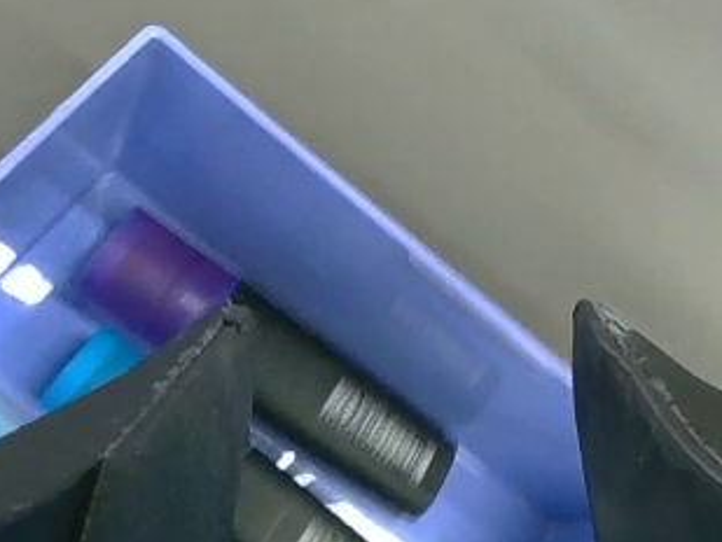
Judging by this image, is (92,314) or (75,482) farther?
(92,314)

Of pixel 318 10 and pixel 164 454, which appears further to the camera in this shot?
pixel 318 10

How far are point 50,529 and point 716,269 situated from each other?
0.905 ft

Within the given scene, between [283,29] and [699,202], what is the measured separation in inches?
6.07

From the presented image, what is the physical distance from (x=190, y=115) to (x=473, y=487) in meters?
0.128

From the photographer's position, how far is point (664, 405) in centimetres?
9.9

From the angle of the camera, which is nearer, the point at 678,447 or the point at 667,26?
the point at 678,447

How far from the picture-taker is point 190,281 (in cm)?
22.5

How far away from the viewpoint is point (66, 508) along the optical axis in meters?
0.076

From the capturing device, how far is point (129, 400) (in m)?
0.105

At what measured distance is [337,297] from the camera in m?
0.228

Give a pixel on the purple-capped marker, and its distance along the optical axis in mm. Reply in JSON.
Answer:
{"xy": [153, 274], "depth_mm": 223}

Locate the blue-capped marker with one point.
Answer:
(94, 365)

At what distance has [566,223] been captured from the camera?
29.0 centimetres

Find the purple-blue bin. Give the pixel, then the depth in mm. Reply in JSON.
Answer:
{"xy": [344, 232], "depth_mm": 200}

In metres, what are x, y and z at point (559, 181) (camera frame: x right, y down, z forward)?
(0.065, -0.029, 0.293)

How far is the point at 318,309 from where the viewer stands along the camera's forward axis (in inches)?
9.44

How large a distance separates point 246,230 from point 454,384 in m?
0.064

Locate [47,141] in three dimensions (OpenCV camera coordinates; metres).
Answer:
(-0.058, -0.024, 0.172)

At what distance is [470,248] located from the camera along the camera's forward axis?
10.85 inches
